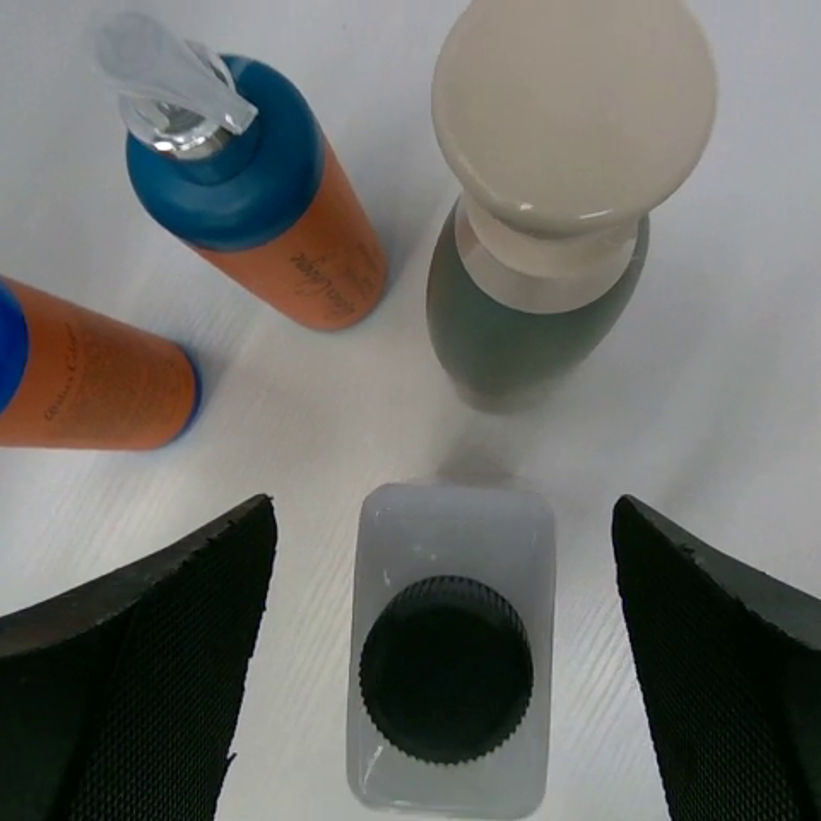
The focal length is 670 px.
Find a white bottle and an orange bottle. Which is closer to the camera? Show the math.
White bottle: at (573, 110), depth ≈ 11.3 cm
Orange bottle: at (16, 366), depth ≈ 19.4 cm
Depths: 11.3 < 19.4
Closer to the camera: white bottle
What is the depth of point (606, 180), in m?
0.11
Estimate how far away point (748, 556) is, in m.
0.30
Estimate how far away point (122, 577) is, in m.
0.10
